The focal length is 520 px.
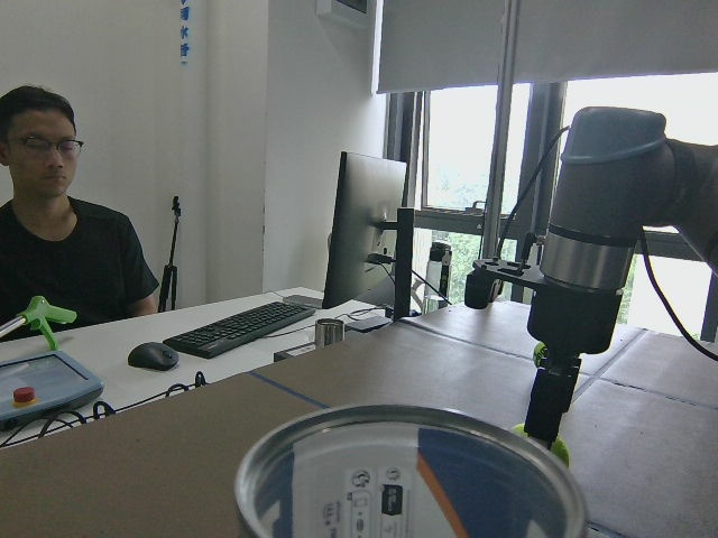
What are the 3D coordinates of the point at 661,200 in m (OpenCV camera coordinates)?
(0.235, -0.056, 0.406)

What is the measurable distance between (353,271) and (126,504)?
0.748m

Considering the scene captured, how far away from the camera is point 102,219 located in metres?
1.501

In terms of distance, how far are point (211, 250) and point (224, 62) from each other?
92.0 centimetres

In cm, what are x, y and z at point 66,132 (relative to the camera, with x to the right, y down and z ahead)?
(-74.4, -35.4, 132.3)

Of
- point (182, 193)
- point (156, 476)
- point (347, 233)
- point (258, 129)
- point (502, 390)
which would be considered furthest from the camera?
point (182, 193)

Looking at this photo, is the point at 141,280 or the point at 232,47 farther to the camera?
the point at 232,47

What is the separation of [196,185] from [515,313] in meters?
1.879

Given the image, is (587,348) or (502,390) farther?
(502,390)

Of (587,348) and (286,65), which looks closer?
(587,348)

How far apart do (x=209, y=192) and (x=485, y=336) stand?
196.5 cm

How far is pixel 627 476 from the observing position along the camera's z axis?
22.27 inches

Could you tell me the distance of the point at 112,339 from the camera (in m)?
1.228

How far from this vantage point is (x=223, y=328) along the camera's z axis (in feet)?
4.215

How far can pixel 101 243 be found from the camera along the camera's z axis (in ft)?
4.823

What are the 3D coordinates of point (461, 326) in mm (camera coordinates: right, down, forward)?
(218, 117, 1115)

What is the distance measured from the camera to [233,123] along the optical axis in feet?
8.152

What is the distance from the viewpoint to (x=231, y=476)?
528mm

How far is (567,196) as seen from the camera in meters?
0.420

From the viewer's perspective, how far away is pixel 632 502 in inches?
20.37

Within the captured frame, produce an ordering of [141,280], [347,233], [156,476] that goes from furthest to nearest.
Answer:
[141,280], [347,233], [156,476]

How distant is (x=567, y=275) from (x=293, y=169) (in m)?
2.240

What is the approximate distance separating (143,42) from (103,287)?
172.6cm
